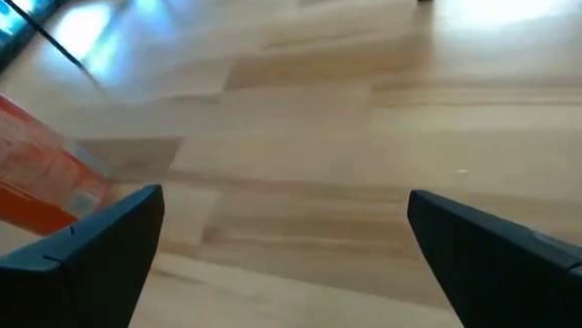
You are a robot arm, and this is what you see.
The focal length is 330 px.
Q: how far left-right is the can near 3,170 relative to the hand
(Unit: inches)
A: It's 6.1 in to the left.
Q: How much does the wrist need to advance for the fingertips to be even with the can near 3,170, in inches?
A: 2.7 in or so.
